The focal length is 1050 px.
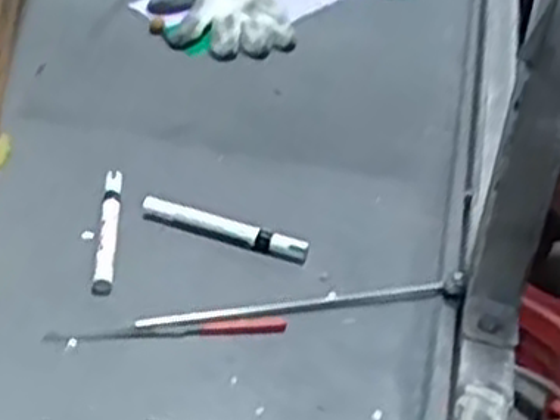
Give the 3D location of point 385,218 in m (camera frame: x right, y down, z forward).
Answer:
(0.087, 0.007, 0.875)

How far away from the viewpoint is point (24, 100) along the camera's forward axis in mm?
1010

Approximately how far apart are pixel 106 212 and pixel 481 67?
0.441 meters

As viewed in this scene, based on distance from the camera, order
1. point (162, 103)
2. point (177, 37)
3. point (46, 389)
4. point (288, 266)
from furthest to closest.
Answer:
point (177, 37)
point (162, 103)
point (288, 266)
point (46, 389)

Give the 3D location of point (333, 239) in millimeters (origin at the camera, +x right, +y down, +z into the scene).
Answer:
(43, 24, 855)

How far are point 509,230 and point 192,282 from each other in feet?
0.798

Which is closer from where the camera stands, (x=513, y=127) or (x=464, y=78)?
(x=513, y=127)

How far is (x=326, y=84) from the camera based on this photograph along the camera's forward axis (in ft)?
3.471

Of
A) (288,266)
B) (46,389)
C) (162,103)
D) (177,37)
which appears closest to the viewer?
(46,389)

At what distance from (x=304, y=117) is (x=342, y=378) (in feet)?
1.123

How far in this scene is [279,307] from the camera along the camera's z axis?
2.645 ft

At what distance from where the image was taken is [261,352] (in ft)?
2.497

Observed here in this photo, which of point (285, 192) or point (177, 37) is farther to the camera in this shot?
point (177, 37)

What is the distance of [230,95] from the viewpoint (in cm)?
102.5

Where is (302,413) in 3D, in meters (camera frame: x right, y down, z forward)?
(0.015, 0.140, 0.727)

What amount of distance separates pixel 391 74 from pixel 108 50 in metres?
0.287

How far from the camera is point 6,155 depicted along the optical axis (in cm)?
91.5

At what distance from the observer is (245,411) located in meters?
0.721

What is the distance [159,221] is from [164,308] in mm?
100

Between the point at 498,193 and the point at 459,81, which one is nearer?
the point at 498,193

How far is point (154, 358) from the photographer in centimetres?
74.3

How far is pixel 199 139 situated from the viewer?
0.971 meters

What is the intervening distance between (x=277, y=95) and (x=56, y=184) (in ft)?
0.810
